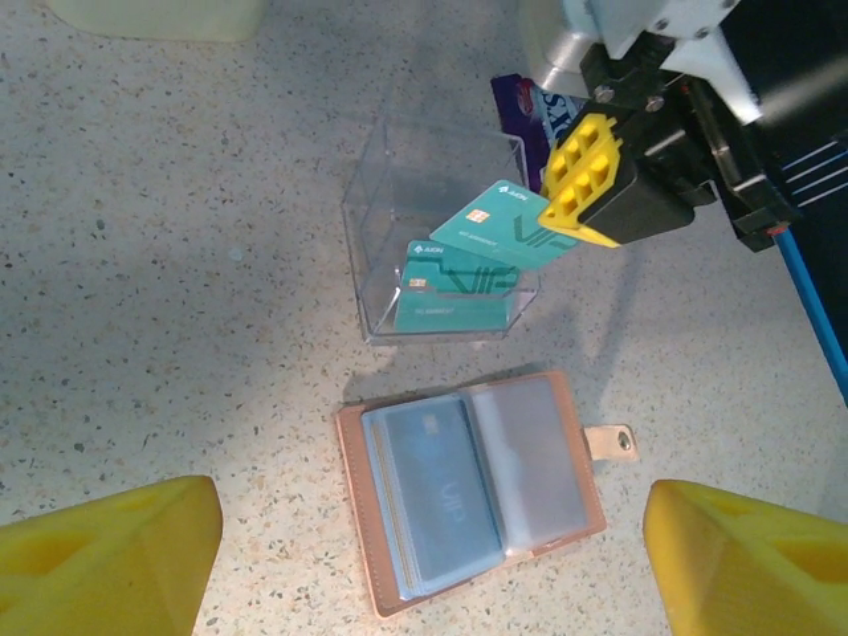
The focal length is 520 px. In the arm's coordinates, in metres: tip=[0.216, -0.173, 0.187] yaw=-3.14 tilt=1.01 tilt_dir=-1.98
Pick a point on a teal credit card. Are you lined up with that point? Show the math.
Teal credit card: pixel (464, 297)
Where the gripper would land if lowered straight down: (226, 526)
Offset right in the picture ≈ 0.111 m
Offset up in the picture ≈ 0.131 m
Picture right, in the arm's axes = (cos(yaw), sin(yaw)) = (cos(-3.14), sin(-3.14)) = (-1.000, -0.002)
Picture up, in the arm's axes = (-sin(yaw), cos(yaw)) = (0.002, -1.000)
Move = offset right * picture right + offset up * picture up = 0.111 * (-1.000, -0.002) + 0.131 * (0.002, -1.000) = (-0.111, -0.131) m
Goal = tip + move = (0.216, -0.173) + (-0.111, -0.131) = (0.105, -0.304) m
Length of the move = sqrt((-0.111)^2 + (-0.131)^2) = 0.172 m
Lined up (within 0.02 m)? 0.172 >= 0.02, so no
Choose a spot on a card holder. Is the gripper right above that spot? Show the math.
Card holder: pixel (546, 506)
Where the gripper would land if lowered straight down: (226, 526)
Offset right in the picture ≈ 0.177 m
Offset up in the picture ≈ 0.015 m
Picture right, in the arm's axes = (cos(yaw), sin(yaw)) = (cos(-3.14), sin(-3.14)) = (-1.000, -0.002)
Picture up, in the arm's axes = (-sin(yaw), cos(yaw)) = (0.002, -1.000)
Move = offset right * picture right + offset up * picture up = 0.177 * (-1.000, -0.002) + 0.015 * (0.002, -1.000) = (-0.177, -0.015) m
Goal = tip + move = (0.216, -0.173) + (-0.177, -0.015) = (0.039, -0.188) m
Length of the move = sqrt((-0.177)^2 + (-0.015)^2) = 0.178 m
Lined up (within 0.02 m)? 0.178 >= 0.02, so no
